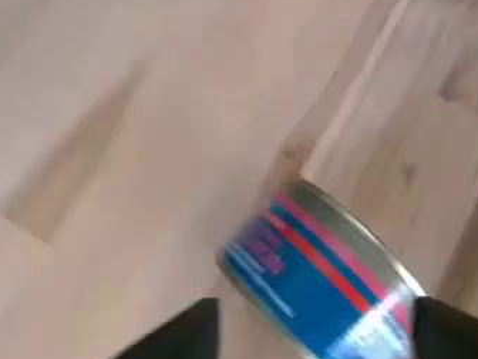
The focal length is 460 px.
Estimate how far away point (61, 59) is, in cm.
25.8
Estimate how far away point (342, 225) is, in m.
0.153
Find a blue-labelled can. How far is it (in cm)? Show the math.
Location: (306, 262)
Endpoints: (282, 333), (379, 241)
Span in the image = √((379 − 282)² + (333 − 241)²) = 134 px
Actual span ≈ 4.4 cm
Distance from the camera = focal length × actual span / span in the image = 460 × 4.4 / 134 = 15.1 cm
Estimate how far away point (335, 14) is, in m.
0.268
